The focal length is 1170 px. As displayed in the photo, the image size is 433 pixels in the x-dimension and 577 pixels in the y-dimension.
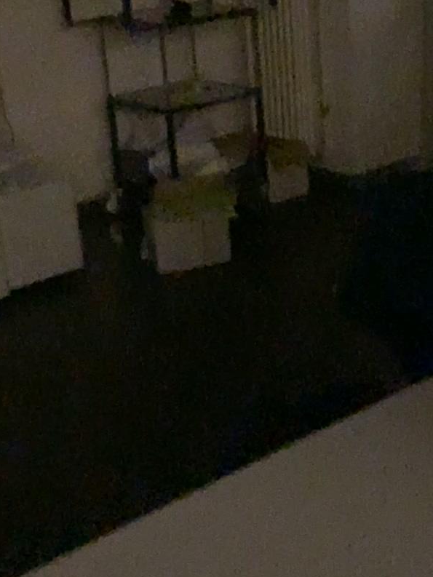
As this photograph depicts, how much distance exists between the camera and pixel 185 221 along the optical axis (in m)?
4.65

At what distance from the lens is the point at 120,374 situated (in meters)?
3.64

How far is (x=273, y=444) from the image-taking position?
2.45 metres

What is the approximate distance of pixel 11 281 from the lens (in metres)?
4.47
